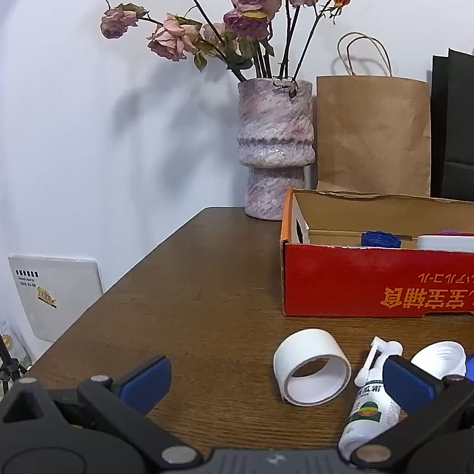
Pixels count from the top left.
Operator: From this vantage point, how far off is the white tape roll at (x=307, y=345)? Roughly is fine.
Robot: 0.19m
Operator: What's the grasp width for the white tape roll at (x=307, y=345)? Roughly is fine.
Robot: 0.04m
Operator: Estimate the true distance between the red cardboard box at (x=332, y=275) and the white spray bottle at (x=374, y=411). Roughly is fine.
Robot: 0.13m
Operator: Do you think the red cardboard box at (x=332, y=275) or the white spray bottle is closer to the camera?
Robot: the white spray bottle
